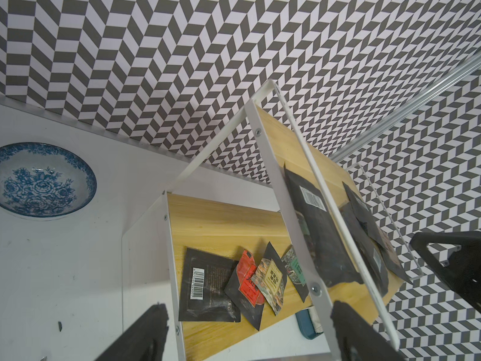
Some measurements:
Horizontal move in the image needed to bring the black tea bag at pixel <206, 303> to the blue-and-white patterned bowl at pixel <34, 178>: left.
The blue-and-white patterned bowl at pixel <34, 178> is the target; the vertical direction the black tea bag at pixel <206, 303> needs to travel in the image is up.
